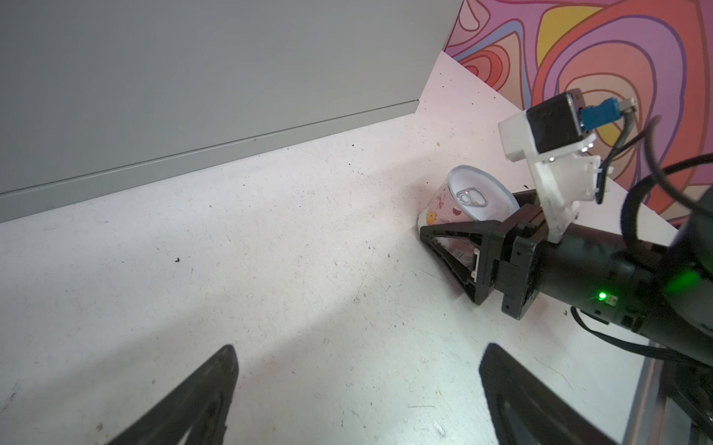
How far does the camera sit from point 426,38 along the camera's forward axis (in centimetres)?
31.3

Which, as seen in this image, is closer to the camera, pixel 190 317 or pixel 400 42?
pixel 190 317

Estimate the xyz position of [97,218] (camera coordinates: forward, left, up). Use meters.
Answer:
(0.193, 0.202, -0.001)

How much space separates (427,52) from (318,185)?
0.755 feet

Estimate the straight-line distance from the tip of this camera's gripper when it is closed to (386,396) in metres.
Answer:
0.109

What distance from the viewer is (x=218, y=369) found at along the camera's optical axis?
83 mm

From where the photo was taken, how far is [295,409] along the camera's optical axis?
0.522 ft

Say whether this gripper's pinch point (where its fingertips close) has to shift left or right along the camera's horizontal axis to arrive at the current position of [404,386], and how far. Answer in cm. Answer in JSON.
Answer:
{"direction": "right", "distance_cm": 3.4}

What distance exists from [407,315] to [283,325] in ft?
0.335

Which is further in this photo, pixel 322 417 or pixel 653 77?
pixel 653 77

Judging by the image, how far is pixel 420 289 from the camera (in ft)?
0.761

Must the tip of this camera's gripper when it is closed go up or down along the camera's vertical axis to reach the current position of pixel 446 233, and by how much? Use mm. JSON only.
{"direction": "up", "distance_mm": 38}

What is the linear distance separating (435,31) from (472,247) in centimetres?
26.0

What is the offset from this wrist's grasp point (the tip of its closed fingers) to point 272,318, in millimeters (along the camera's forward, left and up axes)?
(92, 64, -19)

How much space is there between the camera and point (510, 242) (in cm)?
18.6

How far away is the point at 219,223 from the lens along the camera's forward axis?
0.217 meters

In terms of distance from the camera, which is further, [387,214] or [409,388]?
[387,214]

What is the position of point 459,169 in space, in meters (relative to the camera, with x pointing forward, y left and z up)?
(0.248, -0.099, 0.045)

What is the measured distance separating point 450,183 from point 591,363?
0.207 meters

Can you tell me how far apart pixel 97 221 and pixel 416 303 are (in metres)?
0.264

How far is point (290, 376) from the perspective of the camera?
0.551 feet

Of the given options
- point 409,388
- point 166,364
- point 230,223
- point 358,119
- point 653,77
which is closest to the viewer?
point 166,364

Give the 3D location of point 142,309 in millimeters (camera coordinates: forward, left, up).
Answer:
(168, 146, -58)

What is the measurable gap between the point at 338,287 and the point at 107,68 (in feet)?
0.678

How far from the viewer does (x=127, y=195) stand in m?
0.209

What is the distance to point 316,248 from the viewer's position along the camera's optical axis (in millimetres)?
228

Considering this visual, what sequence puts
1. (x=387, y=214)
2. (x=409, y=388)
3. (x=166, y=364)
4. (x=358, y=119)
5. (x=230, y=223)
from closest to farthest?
(x=166, y=364) < (x=409, y=388) < (x=230, y=223) < (x=387, y=214) < (x=358, y=119)
